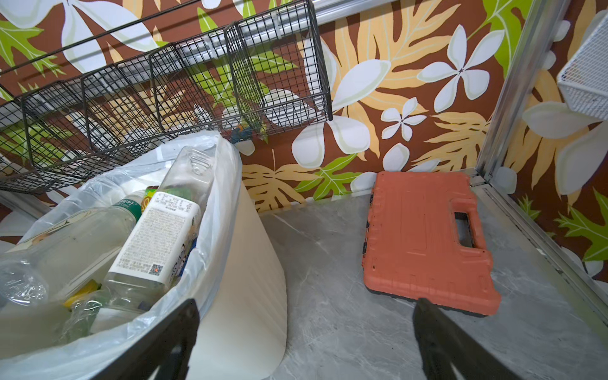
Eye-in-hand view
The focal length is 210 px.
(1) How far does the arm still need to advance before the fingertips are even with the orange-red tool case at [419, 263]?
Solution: Approximately 206 mm.
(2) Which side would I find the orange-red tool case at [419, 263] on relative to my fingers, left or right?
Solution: Confirmed: right.
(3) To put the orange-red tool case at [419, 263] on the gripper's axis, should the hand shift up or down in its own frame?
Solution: Move down.
